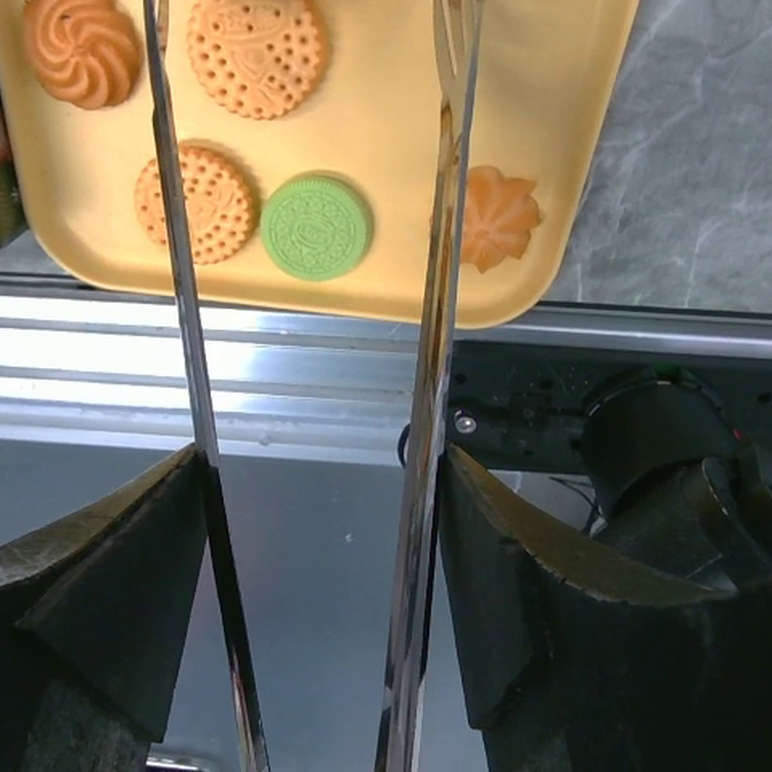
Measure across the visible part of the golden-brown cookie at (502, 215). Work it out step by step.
Physical size ≈ 3.3 cm
Edges: (499, 262), (505, 177)
Apparent size = √((505 - 499)² + (262 - 177)²) = 85 px
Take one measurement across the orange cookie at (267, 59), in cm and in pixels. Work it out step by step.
Physical size ≈ 4.8 cm
Edges: (192, 59), (327, 59)
Apparent size = 327 - 192 = 135 px
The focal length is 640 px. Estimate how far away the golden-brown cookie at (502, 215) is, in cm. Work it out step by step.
Distance = focal length × physical size / apparent size = 640 × 3.3 / 85 = 24.8 cm
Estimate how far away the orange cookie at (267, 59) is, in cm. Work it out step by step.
Distance = focal length × physical size / apparent size = 640 × 4.8 / 135 = 22.8 cm
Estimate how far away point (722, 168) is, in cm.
24.4
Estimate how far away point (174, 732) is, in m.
0.509
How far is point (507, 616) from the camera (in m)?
0.082
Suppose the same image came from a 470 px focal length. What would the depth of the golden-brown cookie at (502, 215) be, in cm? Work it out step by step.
Distance = focal length × physical size / apparent size = 470 × 3.3 / 85 = 18.2 cm
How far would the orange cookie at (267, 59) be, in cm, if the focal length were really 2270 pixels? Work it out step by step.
Distance = focal length × physical size / apparent size = 2270 × 4.8 / 135 = 80.7 cm
